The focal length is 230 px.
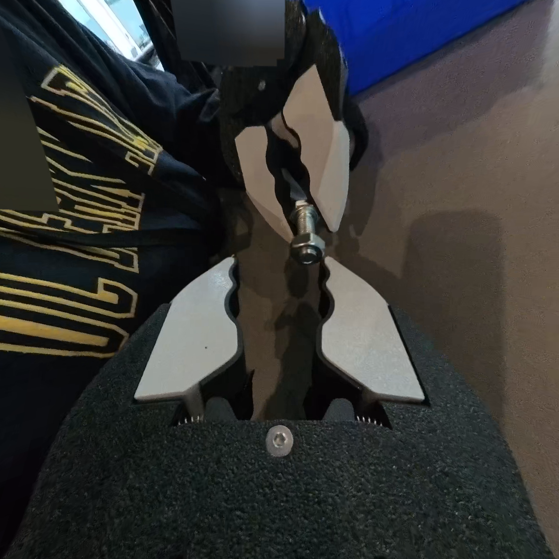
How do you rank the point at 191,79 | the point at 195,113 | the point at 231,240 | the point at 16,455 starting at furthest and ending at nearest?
the point at 191,79 > the point at 195,113 > the point at 231,240 > the point at 16,455

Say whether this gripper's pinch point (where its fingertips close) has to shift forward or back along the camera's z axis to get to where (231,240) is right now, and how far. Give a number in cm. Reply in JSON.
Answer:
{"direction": "forward", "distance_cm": 11.6}

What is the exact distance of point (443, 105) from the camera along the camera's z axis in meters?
0.210

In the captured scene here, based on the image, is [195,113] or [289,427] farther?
[195,113]

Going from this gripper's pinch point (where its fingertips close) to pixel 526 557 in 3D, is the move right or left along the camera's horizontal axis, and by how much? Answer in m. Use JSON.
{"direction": "right", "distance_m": 0.040}

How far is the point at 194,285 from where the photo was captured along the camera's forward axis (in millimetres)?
101

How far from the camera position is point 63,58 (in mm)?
202

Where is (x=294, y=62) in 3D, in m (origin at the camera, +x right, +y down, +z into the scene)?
(0.009, -0.128, 0.139)

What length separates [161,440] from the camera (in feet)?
0.159

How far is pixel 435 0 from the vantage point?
0.217 meters

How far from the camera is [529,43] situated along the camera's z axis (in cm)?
19.9

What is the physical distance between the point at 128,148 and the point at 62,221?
86 millimetres

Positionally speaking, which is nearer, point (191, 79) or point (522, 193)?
point (522, 193)

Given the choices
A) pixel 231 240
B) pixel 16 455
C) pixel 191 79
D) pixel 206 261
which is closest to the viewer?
pixel 16 455

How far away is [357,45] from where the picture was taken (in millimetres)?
242

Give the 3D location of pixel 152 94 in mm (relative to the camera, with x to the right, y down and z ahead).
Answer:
(-151, -220, 278)

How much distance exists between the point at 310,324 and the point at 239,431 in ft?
0.398

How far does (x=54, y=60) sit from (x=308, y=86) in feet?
0.684

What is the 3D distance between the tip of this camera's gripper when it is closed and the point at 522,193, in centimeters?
15.6

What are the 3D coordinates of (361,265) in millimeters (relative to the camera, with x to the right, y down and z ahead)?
(60, -10, 171)

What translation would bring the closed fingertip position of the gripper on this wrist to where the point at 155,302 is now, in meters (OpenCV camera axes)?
(-0.083, 0.026, 0.014)

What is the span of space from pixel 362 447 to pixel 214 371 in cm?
4.1

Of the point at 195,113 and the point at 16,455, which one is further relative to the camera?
the point at 195,113

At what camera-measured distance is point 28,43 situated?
0.172m

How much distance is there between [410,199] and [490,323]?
103 mm

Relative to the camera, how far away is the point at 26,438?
0.109m

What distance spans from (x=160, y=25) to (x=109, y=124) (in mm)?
848
